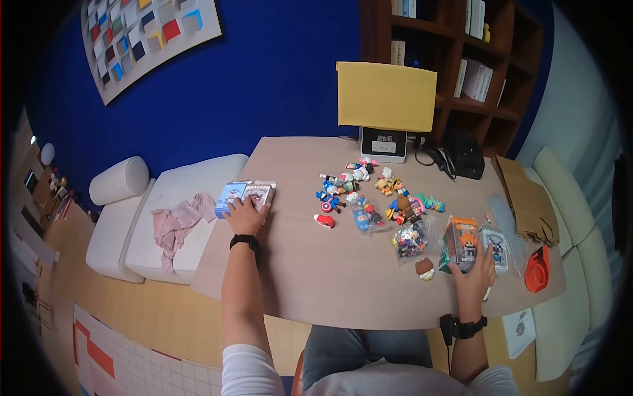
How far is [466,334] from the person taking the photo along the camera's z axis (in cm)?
25.8

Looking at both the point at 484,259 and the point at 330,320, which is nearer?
the point at 484,259

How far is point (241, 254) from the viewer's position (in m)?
0.37

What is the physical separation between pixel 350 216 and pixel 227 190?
0.38m

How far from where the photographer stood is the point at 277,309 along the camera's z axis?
40.7 cm

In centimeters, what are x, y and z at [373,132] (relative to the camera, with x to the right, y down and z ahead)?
(17.8, -23.5, 61.0)

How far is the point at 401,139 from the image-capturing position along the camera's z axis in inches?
23.76

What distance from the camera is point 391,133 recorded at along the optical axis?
0.60m

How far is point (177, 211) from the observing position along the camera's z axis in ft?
3.44

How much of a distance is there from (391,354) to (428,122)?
2.381 ft

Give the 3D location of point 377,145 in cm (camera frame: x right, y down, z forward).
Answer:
(19.3, -19.7, 62.8)

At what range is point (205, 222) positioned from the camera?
102.4 cm

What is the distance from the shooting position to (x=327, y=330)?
53.7 centimetres

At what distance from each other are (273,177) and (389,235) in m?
0.41

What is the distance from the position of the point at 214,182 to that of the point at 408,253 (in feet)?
4.03

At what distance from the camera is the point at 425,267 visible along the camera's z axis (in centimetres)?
40.6

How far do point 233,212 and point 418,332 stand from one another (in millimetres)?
682

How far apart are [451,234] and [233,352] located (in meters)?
0.49

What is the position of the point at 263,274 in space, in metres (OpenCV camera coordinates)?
(-0.132, 0.167, 0.458)
